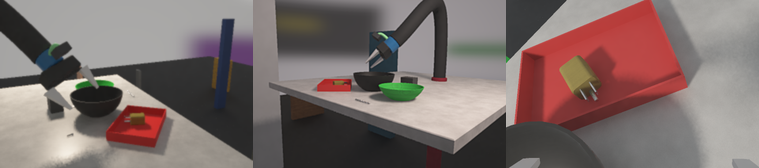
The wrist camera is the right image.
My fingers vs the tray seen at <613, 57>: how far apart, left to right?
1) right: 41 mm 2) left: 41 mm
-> 2) left: 41 mm
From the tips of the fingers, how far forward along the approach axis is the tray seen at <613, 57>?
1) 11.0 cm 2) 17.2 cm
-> 2) 17.2 cm
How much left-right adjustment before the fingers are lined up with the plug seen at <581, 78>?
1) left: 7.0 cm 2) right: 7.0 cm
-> 1) left: 7.0 cm
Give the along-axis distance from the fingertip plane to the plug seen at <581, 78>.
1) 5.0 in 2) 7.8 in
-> 1) 5.0 in
